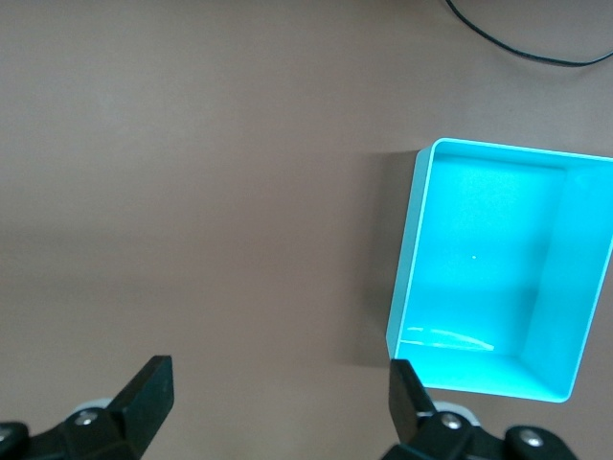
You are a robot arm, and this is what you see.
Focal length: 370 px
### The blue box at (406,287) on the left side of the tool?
No.

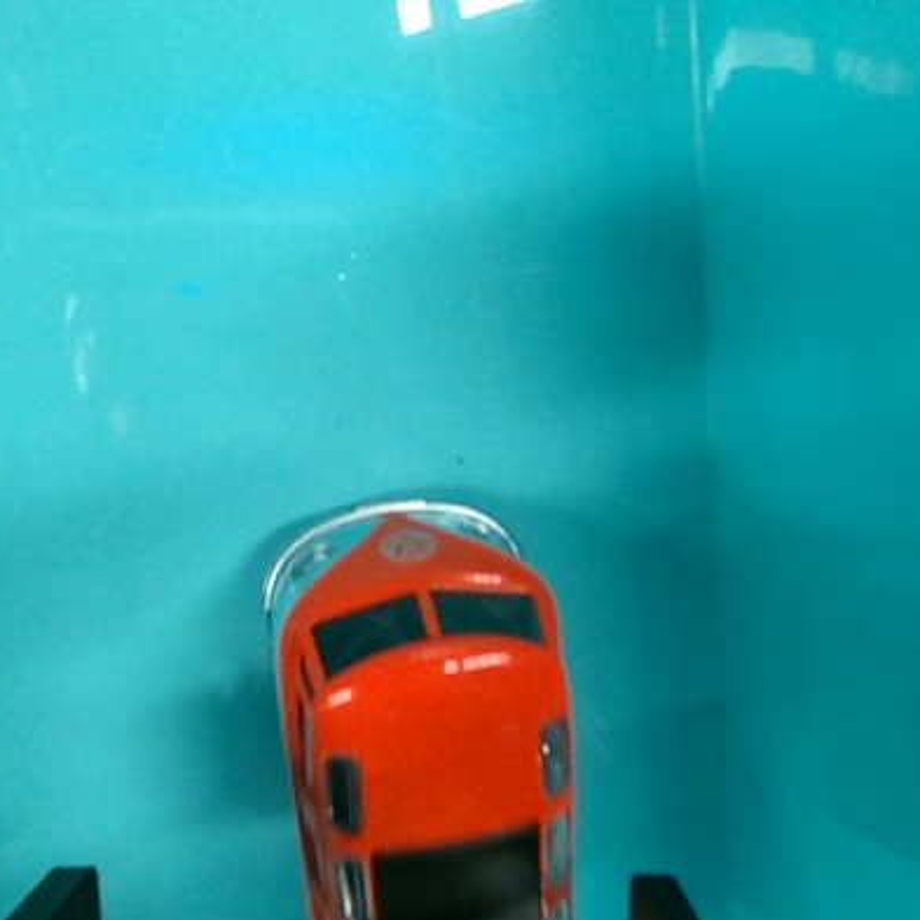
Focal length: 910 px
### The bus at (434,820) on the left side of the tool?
No.

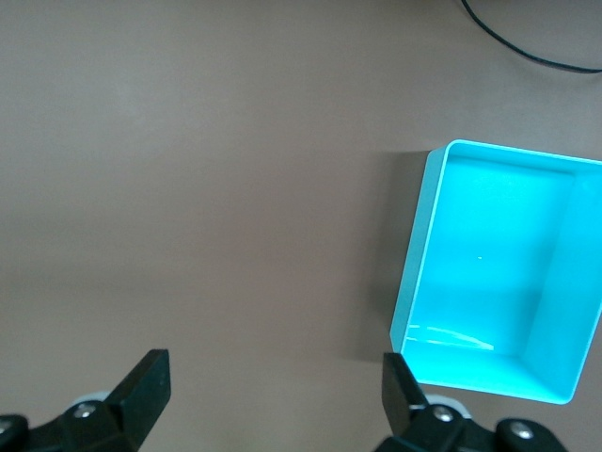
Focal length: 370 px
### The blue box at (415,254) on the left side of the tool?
No.

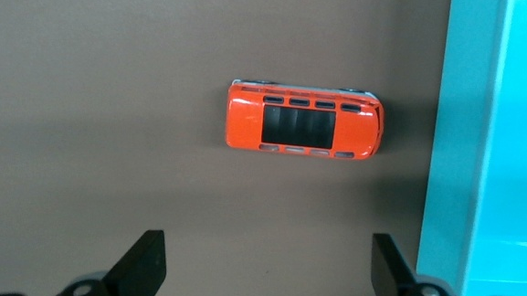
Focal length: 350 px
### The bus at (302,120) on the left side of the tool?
No.

